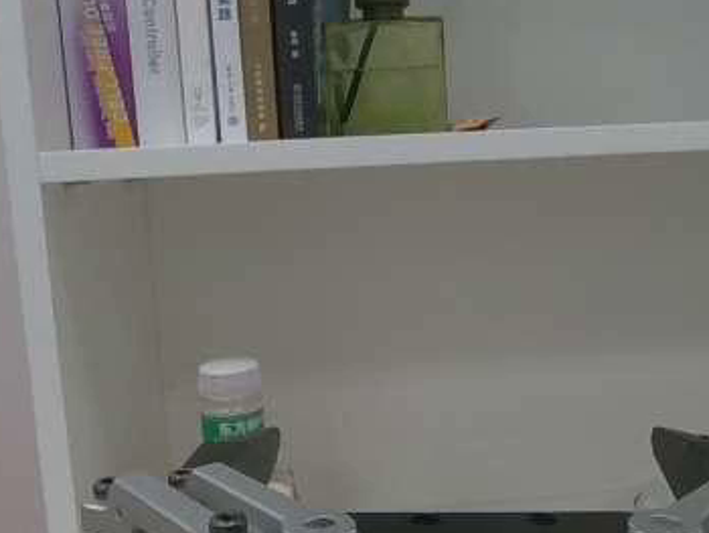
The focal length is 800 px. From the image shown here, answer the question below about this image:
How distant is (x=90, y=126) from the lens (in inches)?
21.26

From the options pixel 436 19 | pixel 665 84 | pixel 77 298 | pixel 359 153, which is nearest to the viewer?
pixel 359 153

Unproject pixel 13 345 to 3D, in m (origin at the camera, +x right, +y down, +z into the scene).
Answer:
(-0.307, 0.071, 0.751)

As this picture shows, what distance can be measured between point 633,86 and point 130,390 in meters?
0.512

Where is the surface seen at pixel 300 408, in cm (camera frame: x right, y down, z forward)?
(-4.9, 13.2, 75.4)

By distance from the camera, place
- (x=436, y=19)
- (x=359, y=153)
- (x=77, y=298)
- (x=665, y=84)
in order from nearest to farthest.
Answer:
(x=359, y=153)
(x=77, y=298)
(x=436, y=19)
(x=665, y=84)

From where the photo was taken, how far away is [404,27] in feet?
1.921

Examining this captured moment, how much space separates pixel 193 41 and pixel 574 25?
0.362m

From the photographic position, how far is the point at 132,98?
1.767ft

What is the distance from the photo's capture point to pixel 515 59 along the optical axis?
28.14 inches

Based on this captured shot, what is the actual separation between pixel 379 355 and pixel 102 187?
0.951 feet

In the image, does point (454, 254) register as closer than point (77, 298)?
No

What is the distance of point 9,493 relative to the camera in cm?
77.2

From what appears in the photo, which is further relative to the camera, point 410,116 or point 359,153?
point 410,116

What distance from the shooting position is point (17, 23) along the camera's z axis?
473mm

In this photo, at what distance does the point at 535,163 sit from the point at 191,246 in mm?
320

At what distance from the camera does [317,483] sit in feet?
2.503

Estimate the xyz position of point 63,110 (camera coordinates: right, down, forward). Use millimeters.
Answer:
(-186, -101, 530)

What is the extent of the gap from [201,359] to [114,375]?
0.481 ft

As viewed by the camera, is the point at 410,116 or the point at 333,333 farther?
the point at 333,333

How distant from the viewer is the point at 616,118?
69.6cm

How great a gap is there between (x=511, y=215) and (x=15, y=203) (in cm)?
42.6

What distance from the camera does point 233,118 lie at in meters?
0.533
